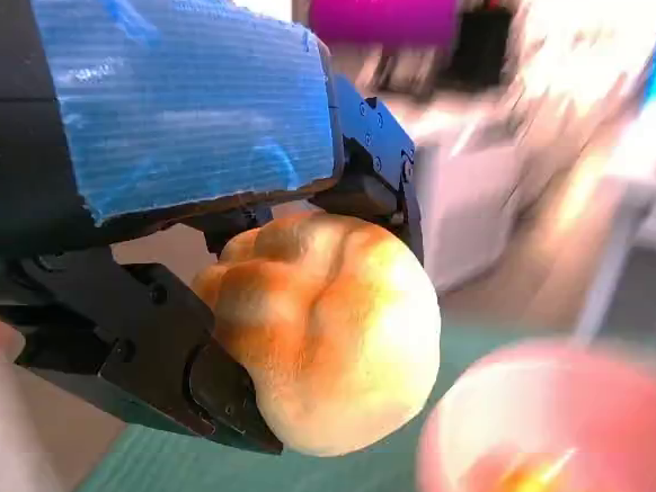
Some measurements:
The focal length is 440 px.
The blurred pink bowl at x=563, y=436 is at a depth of 0.27 m.
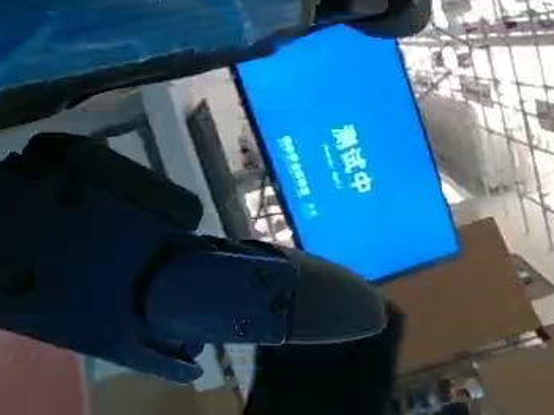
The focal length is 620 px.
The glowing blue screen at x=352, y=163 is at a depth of 1.37 m.
